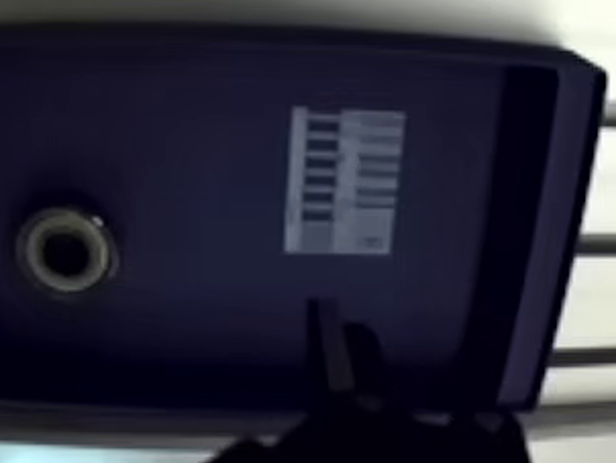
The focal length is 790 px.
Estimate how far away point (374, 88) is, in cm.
24.0
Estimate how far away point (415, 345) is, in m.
0.278
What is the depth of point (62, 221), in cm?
24.5
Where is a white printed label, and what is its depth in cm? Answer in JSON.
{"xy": [345, 139], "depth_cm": 24.7}
